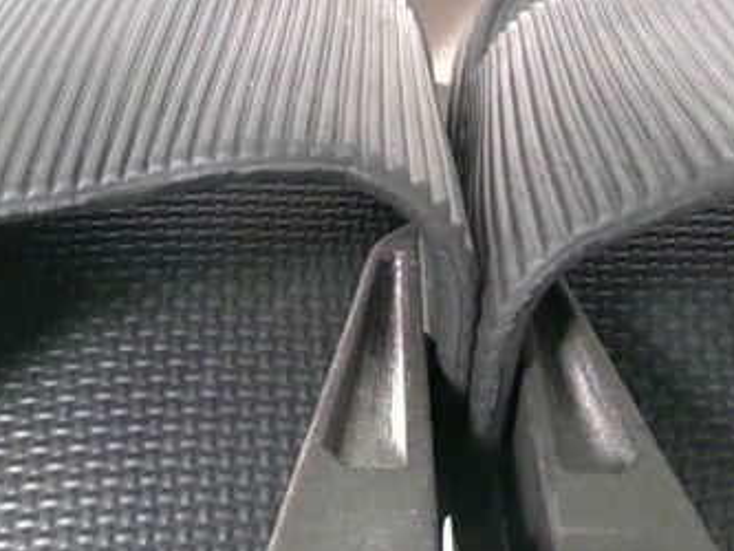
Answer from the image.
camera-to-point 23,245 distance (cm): 18
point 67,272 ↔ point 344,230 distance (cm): 7
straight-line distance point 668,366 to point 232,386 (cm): 10
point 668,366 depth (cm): 16
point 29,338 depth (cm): 17
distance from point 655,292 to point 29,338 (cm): 15
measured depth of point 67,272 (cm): 18
